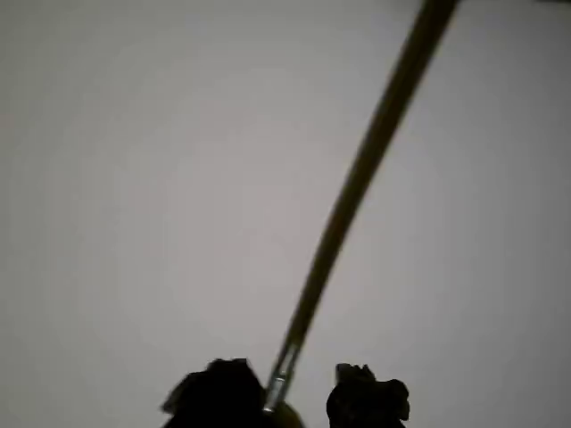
What's the as-the-crow-flies distance from the spot at (378, 203) to the spot at (98, 47), in mm? Tell me briefly. Estimated: 325 mm.
What depth would a depth sensor at the camera report for the spot at (98, 47), in mm? Tell me briefly. The spot at (98, 47) sits about 308 mm away.
Estimate the real-world distance between the spot at (49, 399) and the spot at (40, 400). Answer in mm. Tell me briefly. They're about 11 mm apart.
please estimate depth for the spot at (89, 346)
Answer in mm. Tell me briefly. Somewhere near 364 mm.
depth of the spot at (29, 93)
Answer in mm. Tell me briefly. About 314 mm from the camera.
